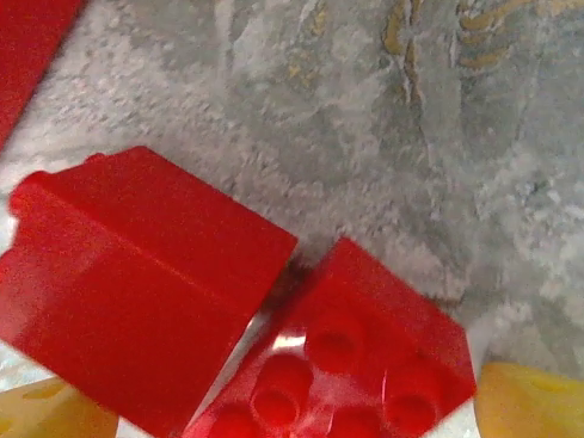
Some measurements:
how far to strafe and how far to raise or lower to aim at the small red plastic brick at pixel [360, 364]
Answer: Right 0.010 m; up 0.016 m
